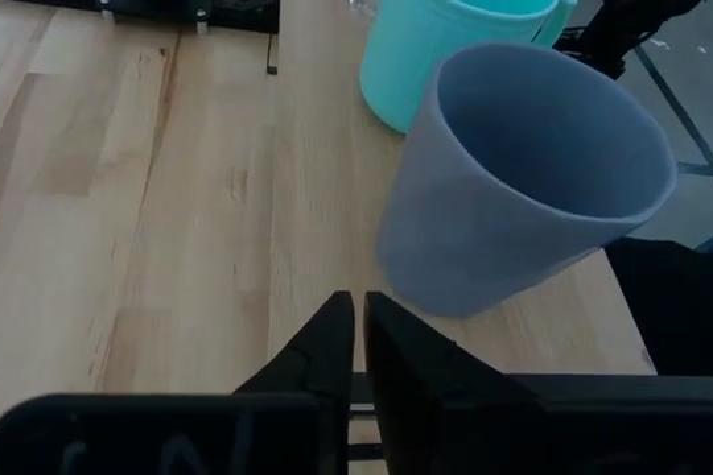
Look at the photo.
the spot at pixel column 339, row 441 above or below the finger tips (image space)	Below
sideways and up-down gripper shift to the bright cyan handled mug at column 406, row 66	Right: 0.035 meters / up: 0.066 meters
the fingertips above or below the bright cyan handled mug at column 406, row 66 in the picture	Below
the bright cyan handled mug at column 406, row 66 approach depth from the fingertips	0.158 meters
